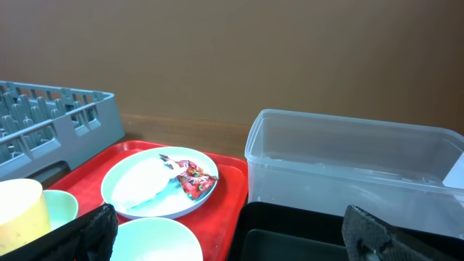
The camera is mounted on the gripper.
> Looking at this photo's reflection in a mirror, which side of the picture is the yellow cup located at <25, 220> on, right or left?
right
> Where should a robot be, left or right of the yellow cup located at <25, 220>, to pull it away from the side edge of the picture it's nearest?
right
